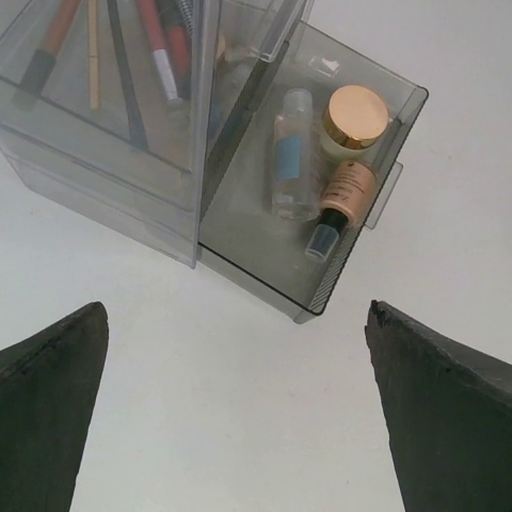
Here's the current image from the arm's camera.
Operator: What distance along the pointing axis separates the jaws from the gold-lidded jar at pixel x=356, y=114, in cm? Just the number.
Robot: 26.4
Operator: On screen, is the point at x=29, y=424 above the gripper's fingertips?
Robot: no
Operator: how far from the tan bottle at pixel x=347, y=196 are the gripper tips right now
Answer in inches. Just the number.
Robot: 10.2
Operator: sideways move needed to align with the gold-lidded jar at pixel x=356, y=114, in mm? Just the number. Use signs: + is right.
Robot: 102
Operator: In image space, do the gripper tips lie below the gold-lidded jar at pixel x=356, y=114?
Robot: yes
